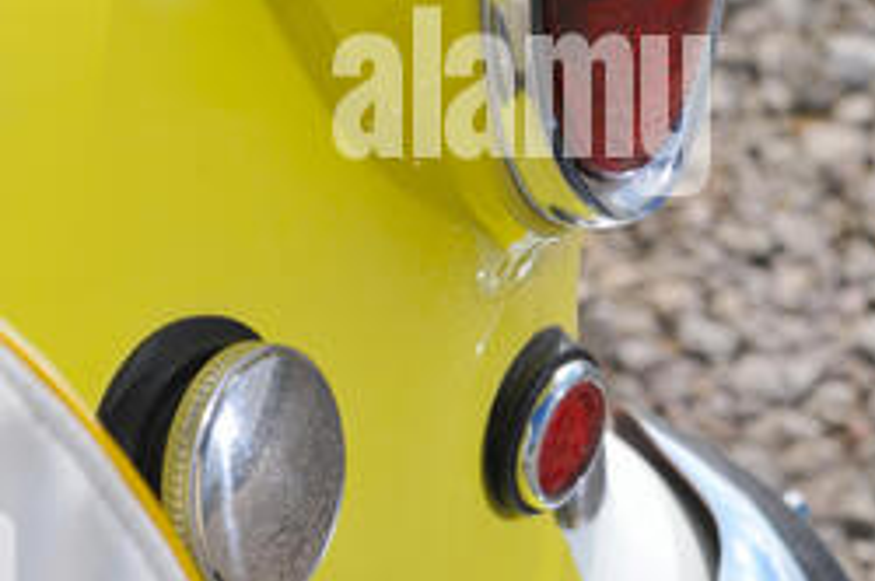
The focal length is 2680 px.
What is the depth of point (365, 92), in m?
0.725
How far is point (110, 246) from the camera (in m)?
0.665
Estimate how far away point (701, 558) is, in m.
0.902
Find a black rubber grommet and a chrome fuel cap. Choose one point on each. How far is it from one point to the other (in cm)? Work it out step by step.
Black rubber grommet: pixel (519, 411), depth ≈ 77.7 cm
Chrome fuel cap: pixel (253, 474), depth ≈ 67.8 cm
Gap in the image plane ≈ 6.8 cm
Depth gap = 77.7 - 67.8 = 9.9 cm
Total distance = sqrt(gap in the image plane^2 + depth gap^2) = sqrt(6.8^2 + 9.9^2) = 12.0 cm
